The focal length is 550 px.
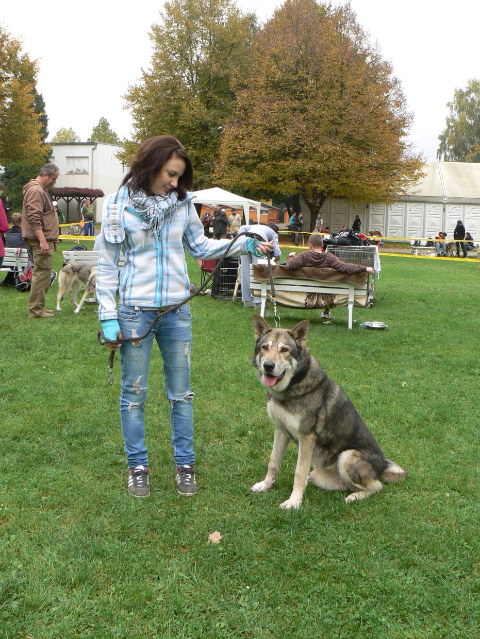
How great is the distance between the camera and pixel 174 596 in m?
2.69

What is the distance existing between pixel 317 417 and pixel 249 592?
3.96 ft

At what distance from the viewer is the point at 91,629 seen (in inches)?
97.0

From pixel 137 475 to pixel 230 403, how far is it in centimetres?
185

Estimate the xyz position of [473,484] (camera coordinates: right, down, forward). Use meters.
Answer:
(1.65, 1.17, 3.89)

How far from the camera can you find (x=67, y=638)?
239 cm

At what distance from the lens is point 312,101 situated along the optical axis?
30639 millimetres

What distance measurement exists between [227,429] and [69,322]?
5.02 m

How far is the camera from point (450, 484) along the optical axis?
12.8 feet

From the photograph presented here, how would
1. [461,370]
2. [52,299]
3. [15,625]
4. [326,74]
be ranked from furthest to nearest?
[326,74]
[52,299]
[461,370]
[15,625]

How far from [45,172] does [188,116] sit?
26781 mm

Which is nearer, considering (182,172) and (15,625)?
(15,625)

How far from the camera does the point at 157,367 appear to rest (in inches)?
263

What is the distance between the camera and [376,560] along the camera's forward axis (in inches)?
119

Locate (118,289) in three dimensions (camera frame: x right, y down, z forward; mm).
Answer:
(-783, -192, 3558)

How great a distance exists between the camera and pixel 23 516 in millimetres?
3358

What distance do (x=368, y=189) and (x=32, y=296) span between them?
2604cm

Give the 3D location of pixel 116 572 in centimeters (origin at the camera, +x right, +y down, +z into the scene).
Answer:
(-64, 132, 286)

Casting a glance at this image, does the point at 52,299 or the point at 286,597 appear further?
the point at 52,299

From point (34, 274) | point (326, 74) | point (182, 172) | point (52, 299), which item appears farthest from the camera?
point (326, 74)

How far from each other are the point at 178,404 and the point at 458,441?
2486 mm

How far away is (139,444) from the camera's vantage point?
3.70 m

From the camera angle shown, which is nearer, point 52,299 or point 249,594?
point 249,594
